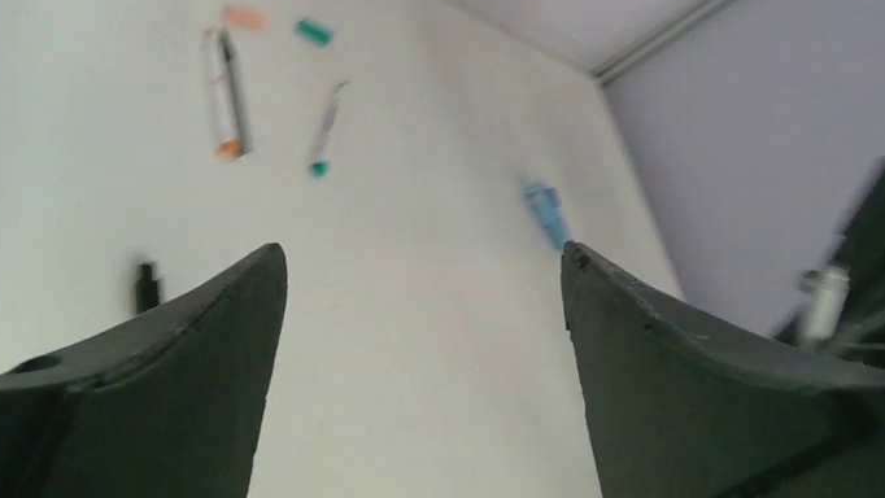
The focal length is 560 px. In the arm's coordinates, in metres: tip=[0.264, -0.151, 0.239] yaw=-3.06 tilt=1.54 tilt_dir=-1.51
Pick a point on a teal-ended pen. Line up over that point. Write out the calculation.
Teal-ended pen: pixel (318, 166)
Spot straight below the gripper: (143, 426)
Error right in the picture ~ 0.072 m
Error up in the picture ~ 0.208 m
Picture right, in the arm's axes = (cos(yaw), sin(yaw)) = (cos(-3.06), sin(-3.06)) = (-0.997, -0.082)
Picture up, in the arm's axes = (-sin(yaw), cos(yaw)) = (0.082, -0.997)
Move = error right * picture right + error up * picture up = 0.072 * (-0.997, -0.082) + 0.208 * (0.082, -0.997) = (-0.055, -0.213) m
New position = tip + move = (0.264, -0.151) + (-0.055, -0.213) = (0.209, -0.364) m
Length of the move = sqrt((-0.055)**2 + (-0.213)**2) = 0.220 m
Lined up before moving (within 0.02 m)? 0.220 >= 0.02, so no
